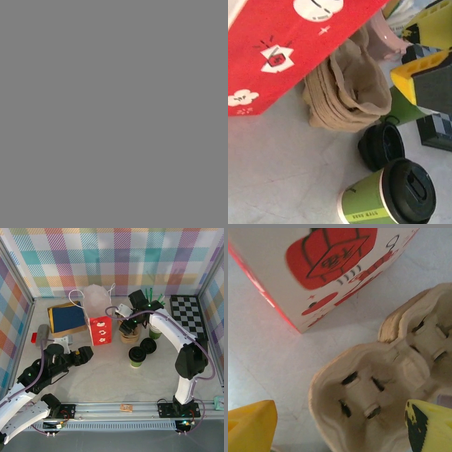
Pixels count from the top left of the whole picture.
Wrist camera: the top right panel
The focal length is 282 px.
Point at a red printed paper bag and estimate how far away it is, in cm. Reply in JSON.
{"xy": [251, 36], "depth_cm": 21.0}
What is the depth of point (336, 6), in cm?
21.2
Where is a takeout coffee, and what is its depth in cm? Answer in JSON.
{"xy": [390, 199], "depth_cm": 32.2}
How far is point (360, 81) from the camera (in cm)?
42.9
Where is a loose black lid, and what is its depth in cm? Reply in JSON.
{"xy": [380, 146], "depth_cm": 43.9}
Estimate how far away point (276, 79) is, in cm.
28.9
